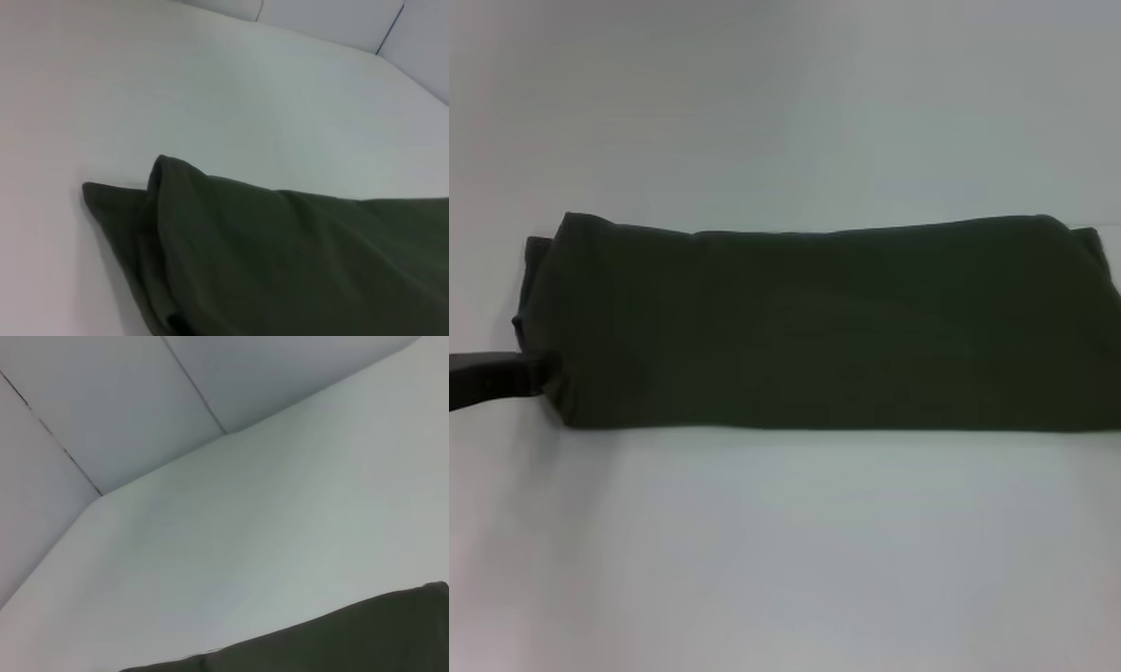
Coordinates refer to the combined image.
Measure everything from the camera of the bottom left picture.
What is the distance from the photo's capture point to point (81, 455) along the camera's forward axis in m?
1.253

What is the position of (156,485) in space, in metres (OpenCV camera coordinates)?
(-0.131, -0.037, 1.088)

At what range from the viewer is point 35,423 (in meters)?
1.224

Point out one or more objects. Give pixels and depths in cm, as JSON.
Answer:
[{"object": "tabletop", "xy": [295, 518], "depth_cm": 63.3}]

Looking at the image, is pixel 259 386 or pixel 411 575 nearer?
pixel 411 575

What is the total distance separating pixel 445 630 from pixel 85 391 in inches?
36.50

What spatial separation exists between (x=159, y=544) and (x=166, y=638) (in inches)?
9.93

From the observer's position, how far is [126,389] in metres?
1.098

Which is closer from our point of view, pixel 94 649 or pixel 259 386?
pixel 94 649

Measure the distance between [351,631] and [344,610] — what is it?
0.027 m

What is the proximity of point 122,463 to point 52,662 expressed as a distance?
1.904 feet

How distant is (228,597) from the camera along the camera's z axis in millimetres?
576

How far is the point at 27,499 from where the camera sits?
46.07 inches

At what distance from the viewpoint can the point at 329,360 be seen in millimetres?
935

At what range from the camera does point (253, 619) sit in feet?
1.701

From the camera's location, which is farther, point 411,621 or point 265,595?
point 265,595

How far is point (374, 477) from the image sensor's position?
1.974 ft

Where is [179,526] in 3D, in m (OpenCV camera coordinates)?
(-0.067, 0.034, 0.831)
